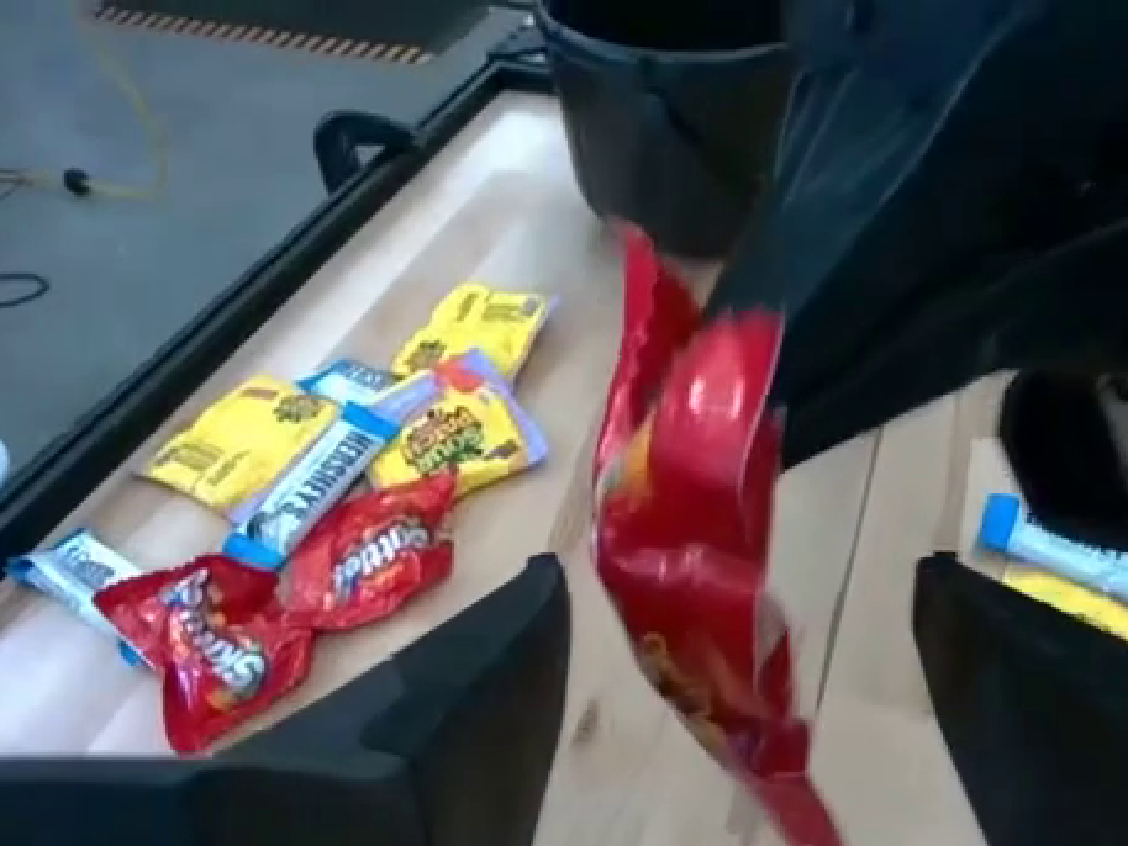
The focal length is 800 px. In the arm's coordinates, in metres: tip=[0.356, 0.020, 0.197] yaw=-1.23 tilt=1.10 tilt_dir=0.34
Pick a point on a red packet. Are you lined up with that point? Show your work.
Red packet: at (373, 556)
Going straight down, the gripper lands at: (747, 591)
Gap right in the picture ≈ -0.138 m
Gap up in the picture ≈ 0.140 m
Picture right, in the arm's axes = (cos(yaw), sin(yaw)) = (cos(-1.23), sin(-1.23)) = (0.334, -0.942)
Picture up, in the arm's axes = (-sin(yaw), cos(yaw)) = (0.942, 0.334)
Move = gap right * picture right + gap up * picture up = -0.138 * (0.334, -0.942) + 0.140 * (0.942, 0.334) = (0.086, 0.177) m
Target = tip + move = (0.356, 0.020) + (0.086, 0.177) = (0.442, 0.197) m
Length of the move = sqrt(0.086^2 + 0.177^2) = 0.197 m
Lined up (within 0.02 m)? 0.197 >= 0.02, so no
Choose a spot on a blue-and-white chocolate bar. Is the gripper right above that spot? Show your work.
Blue-and-white chocolate bar: at (70, 568)
Going straight down, the gripper lands at: (747, 591)
Gap right in the picture ≈ -0.272 m
Gap up in the picture ≈ 0.137 m
Picture right, in the arm's axes = (cos(yaw), sin(yaw)) = (cos(-1.23), sin(-1.23)) = (0.334, -0.942)
Picture up, in the arm's axes = (-sin(yaw), cos(yaw)) = (0.942, 0.334)
Move = gap right * picture right + gap up * picture up = -0.272 * (0.334, -0.942) + 0.137 * (0.942, 0.334) = (0.038, 0.302) m
Target = tip + move = (0.356, 0.020) + (0.038, 0.302) = (0.394, 0.322) m
Length of the move = sqrt(0.038^2 + 0.302^2) = 0.304 m
Lined up (within 0.02 m)? 0.304 >= 0.02, so no
